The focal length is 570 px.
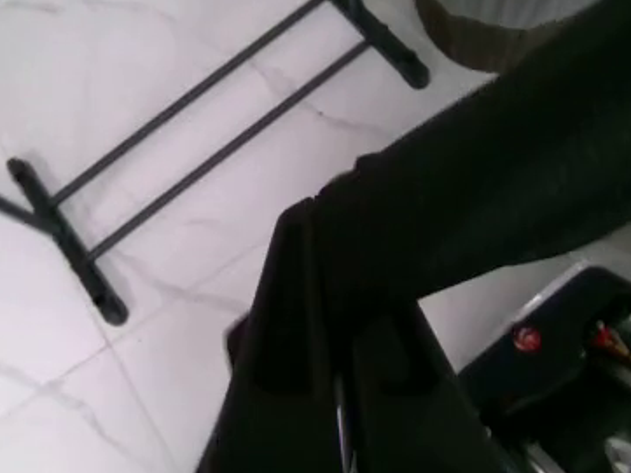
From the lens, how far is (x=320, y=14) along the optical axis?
1138 mm

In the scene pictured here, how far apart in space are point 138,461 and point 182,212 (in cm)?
44.5

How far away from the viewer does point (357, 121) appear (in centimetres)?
107.6

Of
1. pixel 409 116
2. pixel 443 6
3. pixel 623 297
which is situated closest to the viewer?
pixel 623 297

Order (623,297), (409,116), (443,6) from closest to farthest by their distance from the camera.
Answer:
(623,297) → (443,6) → (409,116)

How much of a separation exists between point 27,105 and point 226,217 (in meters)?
0.502

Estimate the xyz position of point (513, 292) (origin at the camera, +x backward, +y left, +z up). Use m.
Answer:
(-0.734, -0.246, -0.071)

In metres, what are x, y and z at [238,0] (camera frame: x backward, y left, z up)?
(-1.162, 0.161, 0.489)

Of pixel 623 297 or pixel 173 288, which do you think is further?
pixel 173 288

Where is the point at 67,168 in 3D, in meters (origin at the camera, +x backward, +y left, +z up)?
(-1.088, 0.493, 0.135)

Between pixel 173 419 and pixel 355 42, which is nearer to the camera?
pixel 173 419

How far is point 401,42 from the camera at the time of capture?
3.569 feet

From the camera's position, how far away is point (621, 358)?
2.603 ft

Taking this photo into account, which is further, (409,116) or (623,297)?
(409,116)

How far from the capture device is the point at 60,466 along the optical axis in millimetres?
943

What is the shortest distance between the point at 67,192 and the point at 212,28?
44.4 centimetres

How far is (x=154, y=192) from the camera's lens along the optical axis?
1062 mm

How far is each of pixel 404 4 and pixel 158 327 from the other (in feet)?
2.567

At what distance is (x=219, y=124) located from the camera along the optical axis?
1.091m

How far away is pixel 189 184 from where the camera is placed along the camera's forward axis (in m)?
1.060

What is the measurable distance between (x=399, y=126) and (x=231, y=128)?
1.042ft

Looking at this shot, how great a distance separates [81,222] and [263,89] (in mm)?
436

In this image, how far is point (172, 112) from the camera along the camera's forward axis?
1.101 m
